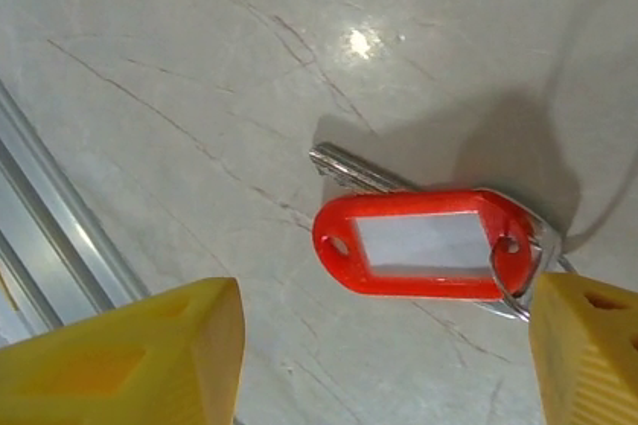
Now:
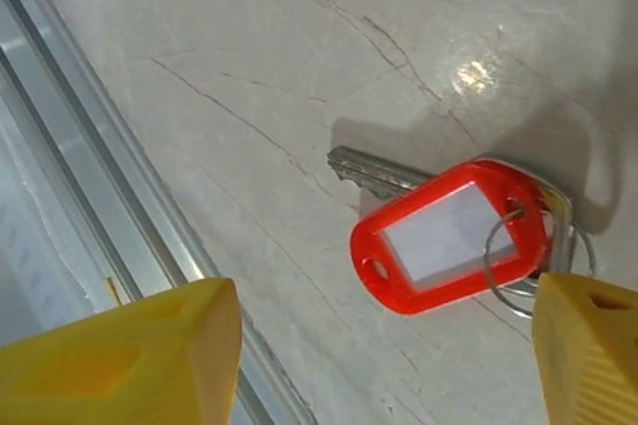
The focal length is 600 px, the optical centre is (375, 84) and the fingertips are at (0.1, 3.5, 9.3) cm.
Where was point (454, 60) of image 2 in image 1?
[358, 61]
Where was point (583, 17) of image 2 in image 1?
[472, 31]
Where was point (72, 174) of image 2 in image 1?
out of view
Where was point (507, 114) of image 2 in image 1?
[403, 111]
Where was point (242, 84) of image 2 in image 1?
[149, 71]
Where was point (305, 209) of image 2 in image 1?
[211, 192]
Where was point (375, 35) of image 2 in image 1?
[284, 33]
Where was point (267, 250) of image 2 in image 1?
[170, 230]
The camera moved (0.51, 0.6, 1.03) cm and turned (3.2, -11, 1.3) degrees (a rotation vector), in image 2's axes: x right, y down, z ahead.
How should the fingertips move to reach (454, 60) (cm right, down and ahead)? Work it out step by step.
In image 1: (358, 61)
Lens distortion: small
With the camera's turn undone = (358, 61) rotated by (-3.2, 11, -1.3) degrees = (474, 94)
Shift in y = 94 - 60 = 34 px
Pixels from centre = 94 - 84 = 10 px
Depth = (focal length * move down - pixels from centre * move ahead) / shift = (600 * 0.6 - 10 * 1.03) / 34 = (360 - 10.3) / 34 = 349.7 / 34 = 10.3 cm
Right of the camera = (x - centre x) * depth / focal length = (454 - 375) * 10.3 / 600 = 1.4 cm
Down from the camera = (y - centre y) * depth / focal length = (60 - 84) * 10.3 / 600 = -0.4 cm
From the fingertips = (right, down, depth) - fingertips = (1.4, -0.4, 10.3) - (0.1, 3.5, 9.3) = (1.3, -3.9, 1.0) cm
Is that point where the fingertips would close? no
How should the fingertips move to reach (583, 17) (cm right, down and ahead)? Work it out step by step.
In image 1: (472, 31)
Lens distortion: small
With the camera's turn undone = (472, 31) rotated by (-3.2, 11, -1.3) degrees = (594, 59)
Shift in y = 59 - 17 = 42 px
Pixels from centre = 59 - 84 = -25 px
Depth = (focal length * move down - pixels from centre * move ahead) / shift = (600 * 0.6 - (-25) * 1.03) / 42 = (360 - (-25.75)) / 42 = 385.75 / 42 = 9.2 cm
Right of the camera = (x - centre x) * depth / focal length = (583 - 375) * 9.2 / 600 = 3.2 cm
Down from the camera = (y - centre y) * depth / focal length = (17 - 84) * 9.2 / 600 = -1.0 cm
From the fingertips = (right, down, depth) - fingertips = (3.2, -1.0, 9.2) - (0.1, 3.5, 9.3) = (3.1, -4.5, -0.1) cm
Is that point where the fingertips would close? no
